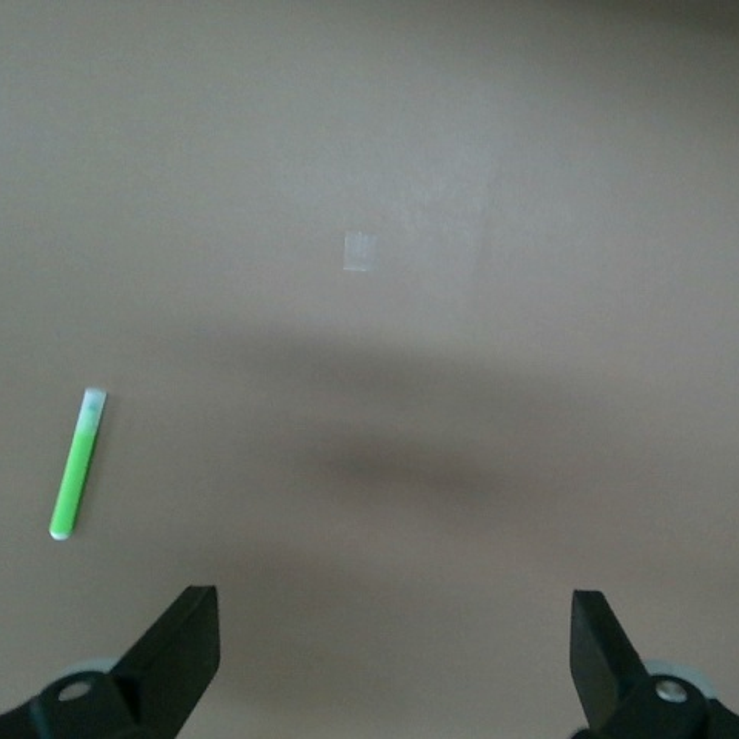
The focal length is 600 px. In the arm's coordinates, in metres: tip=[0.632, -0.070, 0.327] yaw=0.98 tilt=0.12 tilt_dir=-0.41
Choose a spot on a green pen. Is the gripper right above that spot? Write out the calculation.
Green pen: at (76, 464)
Going straight down, the gripper lands at: (413, 371)
Error right in the image ≈ -0.283 m
Error up in the image ≈ -0.072 m
Image right, in the arm's axes = (cos(yaw), sin(yaw)) = (cos(0.98), sin(0.98)) = (0.557, 0.830)
Image up, in the arm's axes = (-sin(yaw), cos(yaw)) = (-0.830, 0.557)
Move = error right * image right + error up * image up = -0.283 * (0.557, 0.830) + (-0.072) * (-0.830, 0.557) = (-0.098, -0.275) m
Target = tip + move = (0.632, -0.070) + (-0.098, -0.275) = (0.534, -0.345) m
Distance to move = sqrt((-0.098)^2 + (-0.275)^2) = 0.292 m
Lined up (within 0.02 m)? 0.292 >= 0.02, so no
